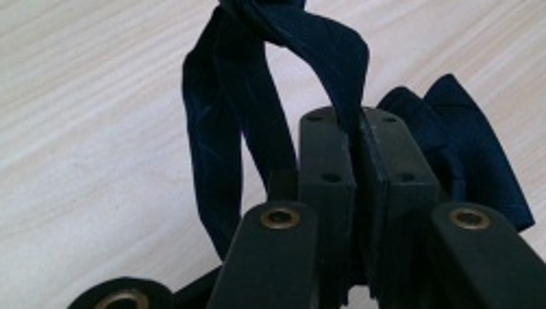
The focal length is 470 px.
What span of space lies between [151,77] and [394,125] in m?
0.148

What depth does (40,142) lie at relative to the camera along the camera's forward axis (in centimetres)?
21.6

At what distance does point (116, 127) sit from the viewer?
0.712 ft

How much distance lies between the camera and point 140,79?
22.4 cm

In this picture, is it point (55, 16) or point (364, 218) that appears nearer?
point (364, 218)

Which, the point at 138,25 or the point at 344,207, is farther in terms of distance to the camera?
the point at 138,25

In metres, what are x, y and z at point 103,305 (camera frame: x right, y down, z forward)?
(-0.022, 0.020, 0.064)

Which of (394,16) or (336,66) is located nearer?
(336,66)

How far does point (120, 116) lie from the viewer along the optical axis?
8.61 inches

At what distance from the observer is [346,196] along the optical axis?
0.277 ft

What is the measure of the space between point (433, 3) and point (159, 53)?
0.140 m

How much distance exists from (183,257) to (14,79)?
11.6 centimetres

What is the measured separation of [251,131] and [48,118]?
0.129 metres

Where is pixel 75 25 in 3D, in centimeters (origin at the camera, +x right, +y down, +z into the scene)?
(-9.5, -6.3, 23.4)

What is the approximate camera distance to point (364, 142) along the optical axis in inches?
3.88

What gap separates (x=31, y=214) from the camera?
206 millimetres

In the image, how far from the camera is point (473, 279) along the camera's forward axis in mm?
61
